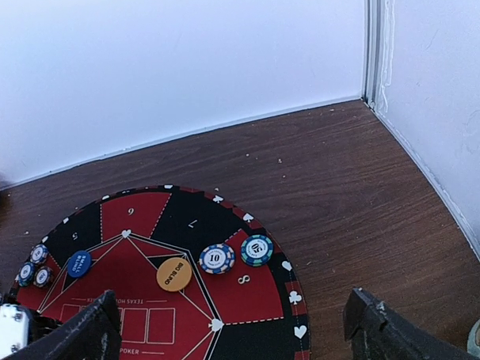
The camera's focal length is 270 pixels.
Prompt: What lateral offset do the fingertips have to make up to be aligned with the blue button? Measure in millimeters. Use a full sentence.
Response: The off-center distance of the blue button from the gripper centerline is 237 mm to the left.

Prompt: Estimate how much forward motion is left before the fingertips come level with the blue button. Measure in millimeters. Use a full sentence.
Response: The forward offset of the blue button from the gripper's fingertips along the approach axis is 201 mm.

